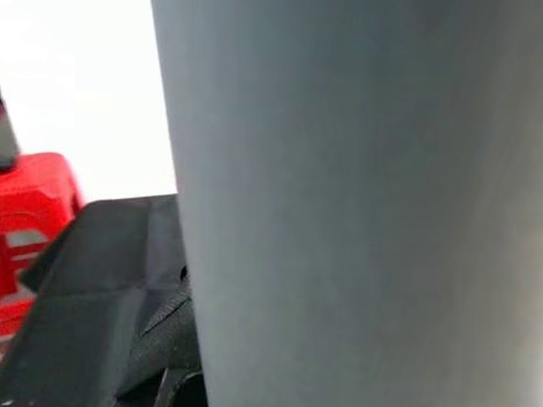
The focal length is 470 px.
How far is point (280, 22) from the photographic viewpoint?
4.2cm

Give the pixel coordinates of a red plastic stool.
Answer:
[2,242]

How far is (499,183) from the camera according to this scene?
0.044 metres

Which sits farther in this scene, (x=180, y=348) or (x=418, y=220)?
(x=180, y=348)

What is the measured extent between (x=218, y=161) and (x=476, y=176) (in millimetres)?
26

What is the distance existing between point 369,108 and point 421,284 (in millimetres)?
20

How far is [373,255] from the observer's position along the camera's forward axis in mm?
48

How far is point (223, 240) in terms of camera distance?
5.5 centimetres

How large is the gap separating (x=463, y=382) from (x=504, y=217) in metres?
0.022

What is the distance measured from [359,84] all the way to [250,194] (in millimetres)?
17

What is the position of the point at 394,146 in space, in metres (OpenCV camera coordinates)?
(0.012, -0.005, 0.043)

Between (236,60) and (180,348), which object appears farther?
(180,348)

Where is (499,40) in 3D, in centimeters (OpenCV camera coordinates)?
(2.0, -1.4, 3.9)

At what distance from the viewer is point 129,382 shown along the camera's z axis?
0.067 m

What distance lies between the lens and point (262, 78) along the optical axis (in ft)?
0.144

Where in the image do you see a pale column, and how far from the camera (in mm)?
(411,185), 45 mm

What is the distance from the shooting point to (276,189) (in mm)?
48

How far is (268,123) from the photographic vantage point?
46mm
